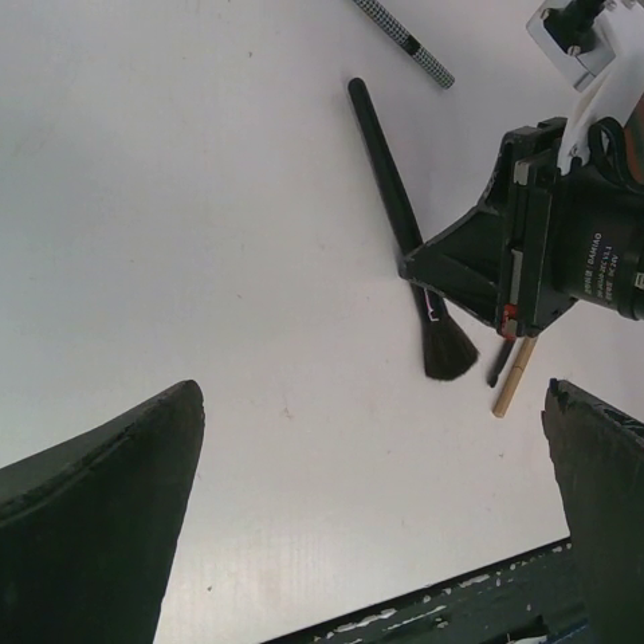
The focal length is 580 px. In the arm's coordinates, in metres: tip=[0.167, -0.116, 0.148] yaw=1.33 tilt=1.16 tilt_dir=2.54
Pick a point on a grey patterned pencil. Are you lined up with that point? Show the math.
Grey patterned pencil: pixel (424, 58)
Spot straight below the gripper: (175, 400)
Gap right in the image ≈ 0.153 m
Gap up in the image ≈ 0.228 m
Image right, in the arm's axes = (cos(yaw), sin(yaw)) = (cos(1.33), sin(1.33)) = (0.238, 0.971)
Image up, in the arm's axes = (-sin(yaw), cos(yaw)) = (-0.971, 0.238)
Move = gap right × image right + gap up × image up = 0.153 × (0.238, 0.971) + 0.228 × (-0.971, 0.238) = (-0.185, 0.203) m
Target = tip + move = (0.167, -0.116) + (-0.185, 0.203) = (-0.018, 0.087) m
Length of the move = √((-0.185)² + 0.203²) = 0.275 m
Lined up (within 0.02 m)? 0.275 ≥ 0.02, so no
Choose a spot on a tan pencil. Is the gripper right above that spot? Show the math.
Tan pencil: pixel (514, 377)
Spot straight below the gripper: (175, 400)
Gap right in the image ≈ 0.241 m
Gap up in the image ≈ 0.018 m
Image right, in the arm's axes = (cos(yaw), sin(yaw)) = (cos(1.33), sin(1.33)) = (0.238, 0.971)
Image up, in the arm's axes = (-sin(yaw), cos(yaw)) = (-0.971, 0.238)
Move = gap right × image right + gap up × image up = 0.241 × (0.238, 0.971) + 0.018 × (-0.971, 0.238) = (0.040, 0.238) m
Target = tip + move = (0.167, -0.116) + (0.040, 0.238) = (0.207, 0.122) m
Length of the move = √(0.040² + 0.238²) = 0.241 m
Lined up (within 0.02 m)? 0.241 ≥ 0.02, so no
